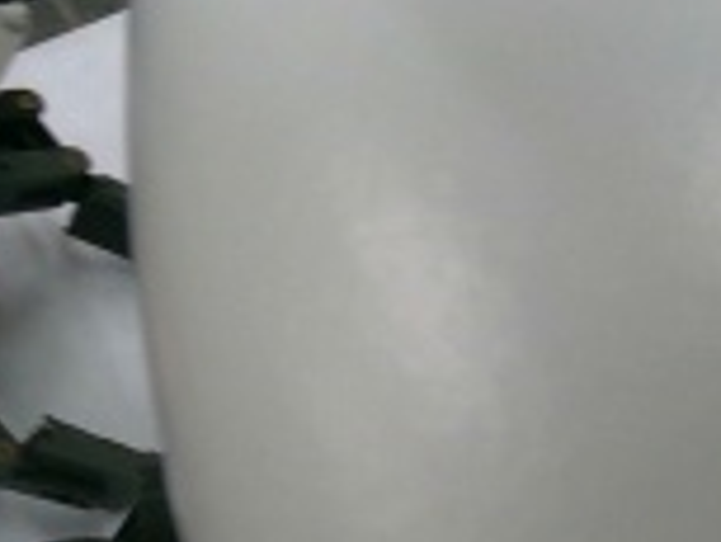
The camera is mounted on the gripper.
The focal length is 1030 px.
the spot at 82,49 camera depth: 435 millimeters.
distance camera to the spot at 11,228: 381 millimeters.
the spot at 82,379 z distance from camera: 337 millimeters.
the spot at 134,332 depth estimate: 350 millimeters.
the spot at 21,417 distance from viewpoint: 333 millimeters.
